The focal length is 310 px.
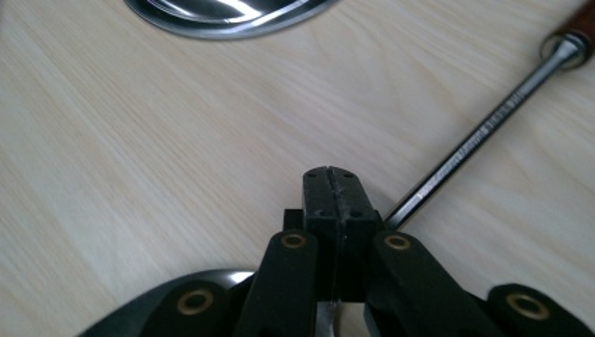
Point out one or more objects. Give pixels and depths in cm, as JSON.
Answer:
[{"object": "ladle", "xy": [484, 129], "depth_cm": 11.9}]

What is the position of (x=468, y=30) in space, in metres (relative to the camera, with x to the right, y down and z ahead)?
(0.078, -0.063, 0.138)

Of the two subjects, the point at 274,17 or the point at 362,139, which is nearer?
the point at 362,139

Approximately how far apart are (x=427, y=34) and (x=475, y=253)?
0.097 metres

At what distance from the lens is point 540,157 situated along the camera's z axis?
11.6cm

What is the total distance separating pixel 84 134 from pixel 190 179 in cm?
5.9

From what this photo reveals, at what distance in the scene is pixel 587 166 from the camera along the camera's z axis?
113 millimetres

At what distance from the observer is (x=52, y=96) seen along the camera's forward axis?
0.490ft

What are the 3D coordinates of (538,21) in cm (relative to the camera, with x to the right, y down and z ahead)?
(10.8, -6.6, 13.6)

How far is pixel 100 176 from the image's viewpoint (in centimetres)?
13.2

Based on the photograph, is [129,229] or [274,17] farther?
[274,17]

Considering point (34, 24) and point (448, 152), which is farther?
point (34, 24)

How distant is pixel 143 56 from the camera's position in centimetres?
15.2

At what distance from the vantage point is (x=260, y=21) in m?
0.148

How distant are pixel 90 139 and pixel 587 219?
20.2 centimetres

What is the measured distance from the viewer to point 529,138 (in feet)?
0.390

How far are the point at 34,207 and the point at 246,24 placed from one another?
126 mm

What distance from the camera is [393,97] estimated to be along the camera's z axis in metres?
0.130
